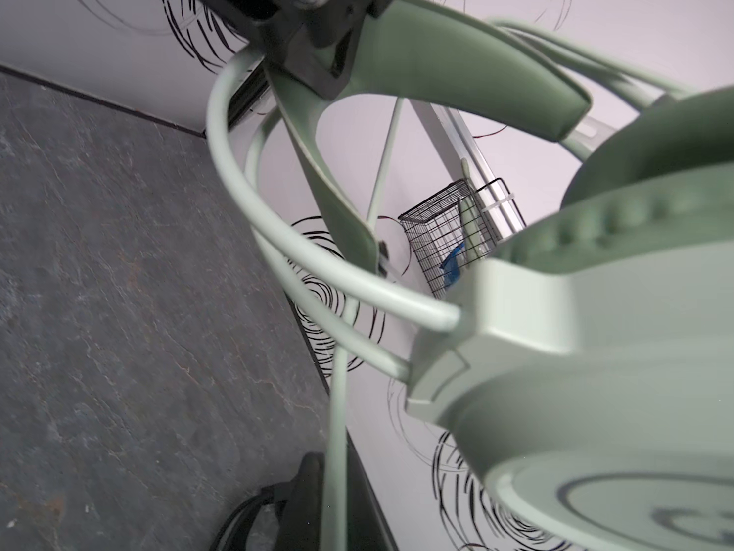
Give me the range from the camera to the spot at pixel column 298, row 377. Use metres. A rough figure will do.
0.60 metres
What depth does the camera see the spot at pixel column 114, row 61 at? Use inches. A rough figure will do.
20 inches
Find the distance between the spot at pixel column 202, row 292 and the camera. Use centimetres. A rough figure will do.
49 centimetres
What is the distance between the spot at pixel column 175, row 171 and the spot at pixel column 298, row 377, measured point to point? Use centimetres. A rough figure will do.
41 centimetres
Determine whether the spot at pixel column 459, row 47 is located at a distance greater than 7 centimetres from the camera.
yes
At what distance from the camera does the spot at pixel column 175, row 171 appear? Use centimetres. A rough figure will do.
55 centimetres
